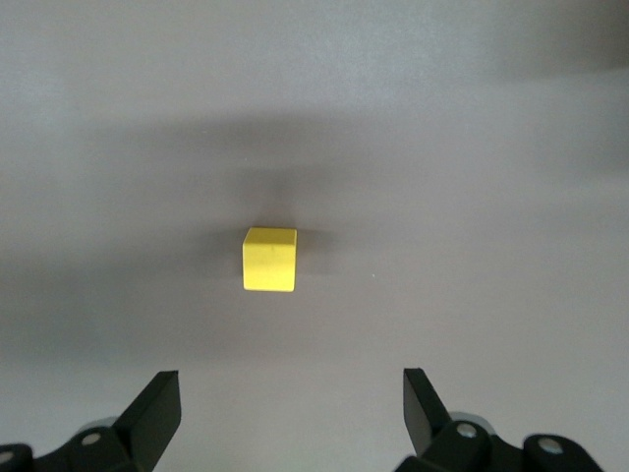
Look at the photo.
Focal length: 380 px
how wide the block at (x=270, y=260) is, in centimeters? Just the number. 5.3
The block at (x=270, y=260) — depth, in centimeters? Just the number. 36.3
